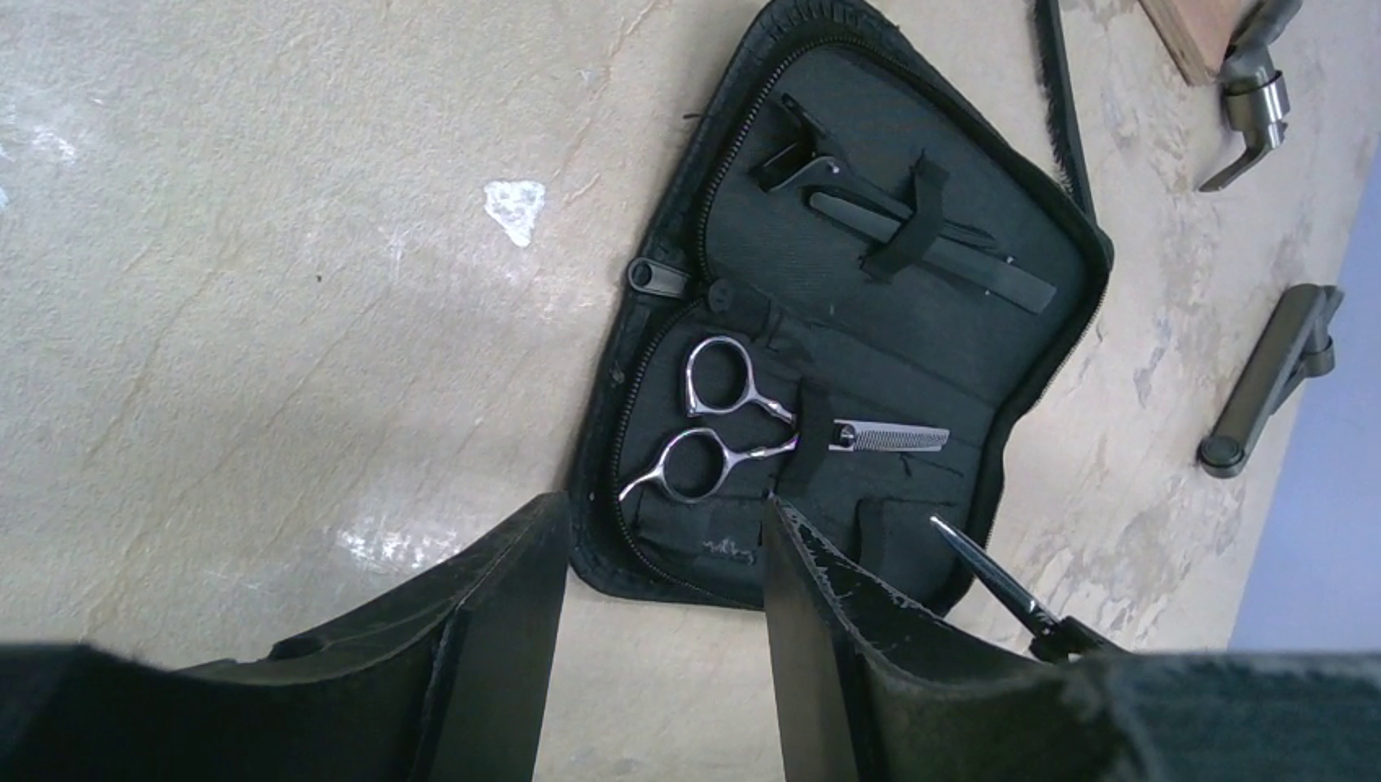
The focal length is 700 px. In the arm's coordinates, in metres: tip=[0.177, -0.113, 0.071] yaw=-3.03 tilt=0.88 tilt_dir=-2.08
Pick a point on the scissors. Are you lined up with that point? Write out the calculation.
Scissors: at (860, 435)
Where the gripper would land if lowered straight down: (539, 450)
Offset right in the picture: about 0.125 m
Offset up in the picture: about -0.009 m, after correcting for the viewing angle (in raw pixels, the point is above the landing spot)
Picture right, in the arm's axes = (cos(yaw), sin(yaw)) = (cos(-3.03), sin(-3.03)) = (-0.994, -0.111)
Picture up, in the arm's axes = (-sin(yaw), cos(yaw)) = (0.111, -0.994)
Move = offset right * picture right + offset up * picture up = 0.125 * (-0.994, -0.111) + (-0.009) * (0.111, -0.994) = (-0.125, -0.005) m
Target = tip + move = (0.177, -0.113) + (-0.125, -0.005) = (0.052, -0.118) m
Distance to move = sqrt((-0.125)^2 + (-0.005)^2) = 0.125 m
Lined up (within 0.02 m)? 0.125 >= 0.02, so no
